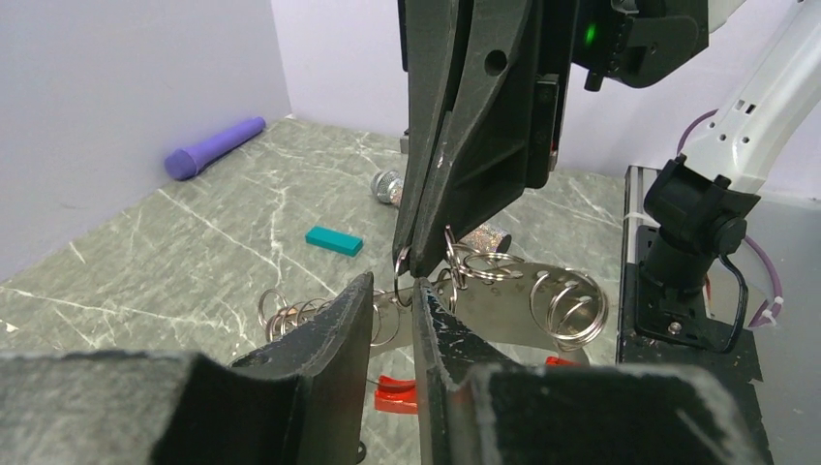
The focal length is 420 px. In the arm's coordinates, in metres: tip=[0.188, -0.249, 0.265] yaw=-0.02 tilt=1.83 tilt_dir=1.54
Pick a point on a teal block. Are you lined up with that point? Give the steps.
Teal block: at (346, 244)
Going straight down, the gripper lands at: (394, 315)
Error right in the picture ≈ -0.087 m
Error up in the picture ≈ 0.326 m
Picture right, in the arm's axes = (cos(yaw), sin(yaw)) = (cos(-0.02), sin(-0.02)) = (1.000, -0.020)
Picture up, in the arm's axes = (-sin(yaw), cos(yaw)) = (0.020, 1.000)
Move = error right × picture right + error up × picture up = -0.087 × (1.000, -0.020) + 0.326 × (0.020, 1.000) = (-0.080, 0.328) m
Target = tip + move = (0.188, -0.249) + (-0.080, 0.328) = (0.108, 0.079) m
Length of the move = √((-0.080)² + 0.328²) = 0.338 m
Lined up (within 0.02 m)? 0.338 ≥ 0.02, so no
